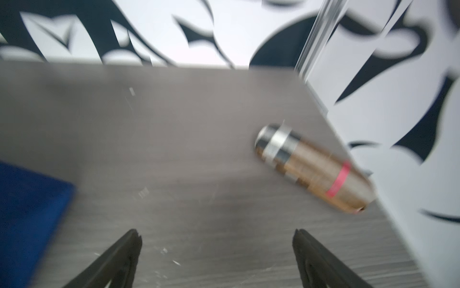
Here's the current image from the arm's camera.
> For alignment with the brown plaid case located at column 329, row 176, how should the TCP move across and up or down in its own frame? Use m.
Right: 0.138 metres, then down: 0.038 metres
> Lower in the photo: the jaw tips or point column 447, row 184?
The jaw tips
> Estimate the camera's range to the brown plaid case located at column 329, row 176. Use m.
About 0.207 metres
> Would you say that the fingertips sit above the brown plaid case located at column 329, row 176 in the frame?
No
